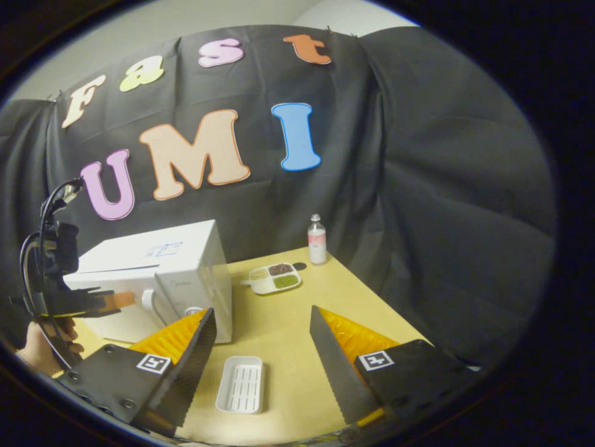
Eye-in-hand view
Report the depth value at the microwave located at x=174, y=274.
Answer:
26.2 centimetres
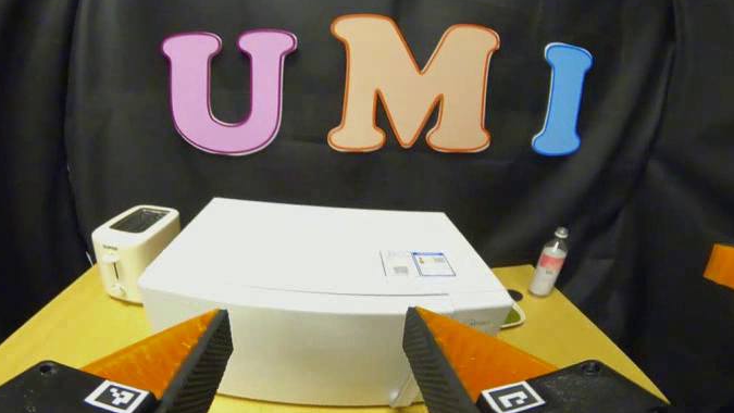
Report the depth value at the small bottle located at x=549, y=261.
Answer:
68.6 centimetres
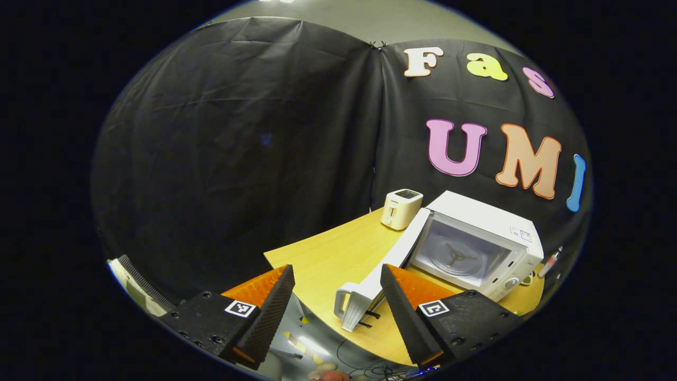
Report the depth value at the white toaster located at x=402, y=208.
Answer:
68.2 centimetres
